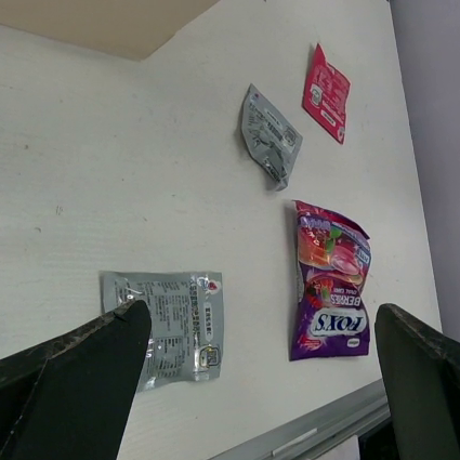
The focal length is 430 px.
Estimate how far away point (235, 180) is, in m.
0.421
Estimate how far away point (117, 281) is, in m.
0.311
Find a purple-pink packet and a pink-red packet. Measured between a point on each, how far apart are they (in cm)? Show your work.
Purple-pink packet: at (330, 284), depth ≈ 47.0 cm
Pink-red packet: at (325, 92), depth ≈ 57.0 cm
Difference in the image plane ≈ 25.3 cm
Depth difference = 57.0 - 47.0 = 10.0 cm
Distance = √(difference in the image plane² + depth difference²) = √(25.3² + 10.0²) = 27.2 cm
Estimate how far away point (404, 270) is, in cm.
68.0
